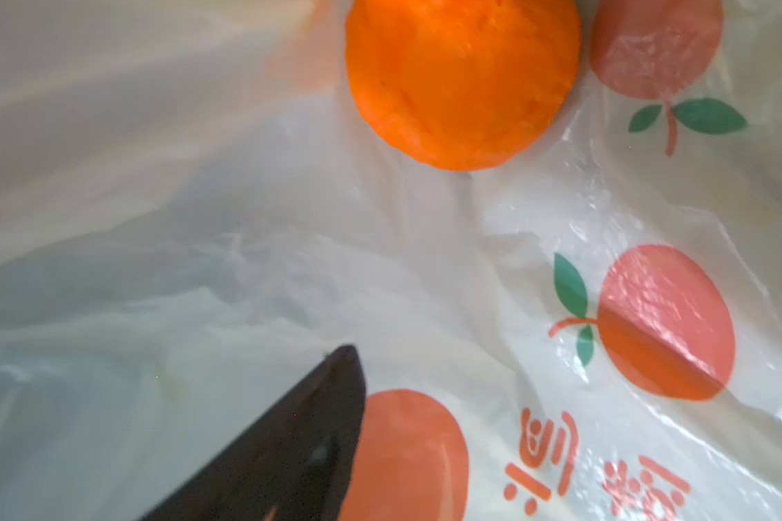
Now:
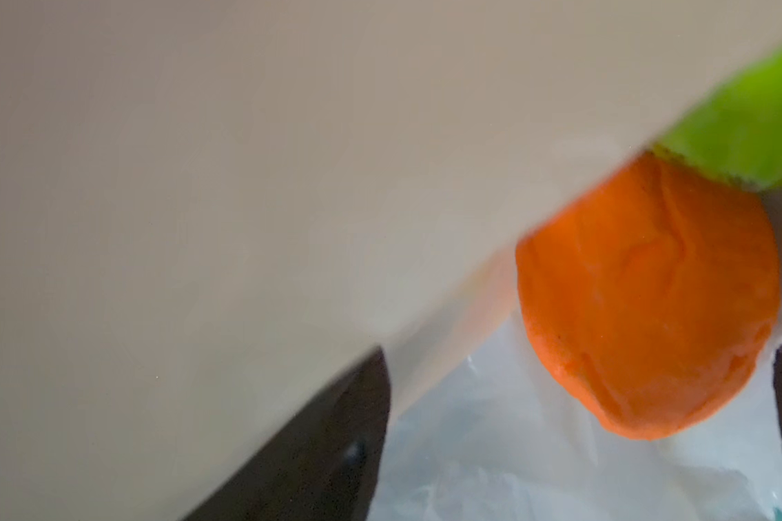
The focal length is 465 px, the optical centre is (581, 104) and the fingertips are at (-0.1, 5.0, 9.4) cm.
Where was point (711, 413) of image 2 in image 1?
[509, 155]
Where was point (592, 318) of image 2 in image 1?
[414, 54]
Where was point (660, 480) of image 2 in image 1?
[463, 246]
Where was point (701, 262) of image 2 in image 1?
[514, 7]
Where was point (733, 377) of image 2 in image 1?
[530, 118]
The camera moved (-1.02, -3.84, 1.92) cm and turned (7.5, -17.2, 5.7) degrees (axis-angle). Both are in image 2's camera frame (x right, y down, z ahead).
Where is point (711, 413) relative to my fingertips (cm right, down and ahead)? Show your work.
Same point in image 1: (509, 155)
Lens distortion: small
With the camera's turn undone = (509, 155) rotated by (-7.5, 17.2, -5.7) degrees = (658, 218)
Disparity in y = 218 - 413 = -195 px
Pixels from centre = 218 - 104 = 114 px
Depth = (focal length · move down - pixels from centre · move ahead) / disparity = (465 · (-3.84) - 114 · 1.92) / (-195) = (-1785.6 - 218.88) / (-195) = -2004.48 / (-195) = 10.3 cm
Right of the camera ≈ 2.9 cm
Down from the camera ≈ 6.4 cm
Offset = (right, down, depth) - fingertips = (2.9, 6.4, 10.3) - (-0.1, 5.0, 9.4) = (3.0, 1.4, 0.9) cm
If I closed now, would that point be between the fingertips? maybe
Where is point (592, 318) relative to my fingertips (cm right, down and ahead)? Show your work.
Same point in image 1: (414, 54)
Lens distortion: small, but non-square pixels can throw off triangulation
Estimated depth ≈ 10.4 cm
Right of the camera ≈ 0.3 cm
Down from the camera ≈ 4.5 cm
Offset = (right, down, depth) - fingertips = (0.3, 4.5, 10.4) - (-0.1, 5.0, 9.4) = (0.4, -0.5, 1.0) cm
If I closed now, would that point be between the fingertips? maybe
